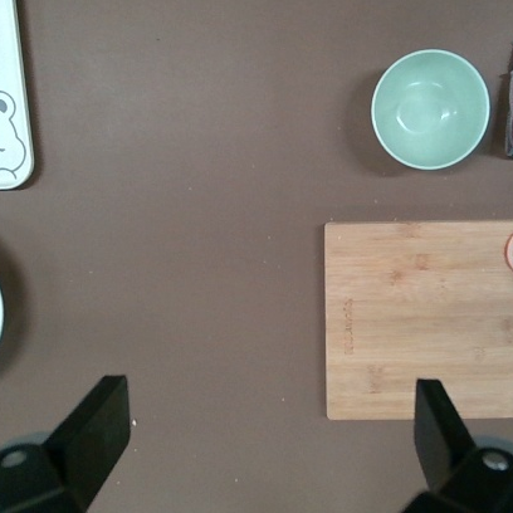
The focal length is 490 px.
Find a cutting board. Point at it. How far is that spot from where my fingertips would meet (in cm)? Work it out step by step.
Where the fingertips would meet: at (276, 390), depth ~ 16.4 cm
Cutting board: at (426, 302), depth ~ 55.9 cm
Ahead = object depth - fingertip depth = 55.9 - 16.4 = 39.5 cm
Right of the fingertips ~ 14.6 cm
Down from the fingertips ~ 4.3 cm
Straight-line distance = sqrt(ahead**2 + right**2 + down**2) = sqrt(39.5**2 + 14.6**2 + 4.3**2) = 42.3 cm
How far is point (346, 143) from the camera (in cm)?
55.2
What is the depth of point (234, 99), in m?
0.548
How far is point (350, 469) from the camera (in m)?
0.604
